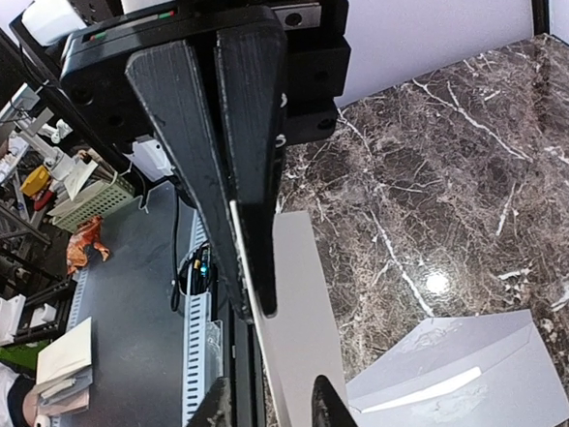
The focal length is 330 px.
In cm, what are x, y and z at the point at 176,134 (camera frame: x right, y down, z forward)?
(-2.8, -2.1, 8.1)

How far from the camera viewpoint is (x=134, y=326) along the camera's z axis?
0.515m

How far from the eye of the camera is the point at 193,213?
620 mm

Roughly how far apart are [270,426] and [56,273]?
9.436 ft

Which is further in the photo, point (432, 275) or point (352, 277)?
point (352, 277)

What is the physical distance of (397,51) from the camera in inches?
22.58

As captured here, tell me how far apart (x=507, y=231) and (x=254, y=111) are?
377 millimetres

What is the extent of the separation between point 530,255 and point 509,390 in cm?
15.3

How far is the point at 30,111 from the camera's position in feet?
2.204

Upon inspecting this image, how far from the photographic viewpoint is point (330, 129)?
14.3 cm

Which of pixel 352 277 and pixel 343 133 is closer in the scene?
pixel 352 277

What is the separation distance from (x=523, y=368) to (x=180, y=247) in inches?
21.61

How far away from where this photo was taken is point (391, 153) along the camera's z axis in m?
0.490

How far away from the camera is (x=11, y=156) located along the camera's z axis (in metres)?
2.587

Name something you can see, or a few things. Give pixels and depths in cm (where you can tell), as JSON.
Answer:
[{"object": "letter", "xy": [298, 308]}, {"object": "envelope", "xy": [453, 385], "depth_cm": 27.1}]

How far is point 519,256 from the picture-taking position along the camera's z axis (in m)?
0.313

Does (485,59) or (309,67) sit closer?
(309,67)

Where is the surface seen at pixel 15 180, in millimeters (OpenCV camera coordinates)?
(-2761, -361, 2629)
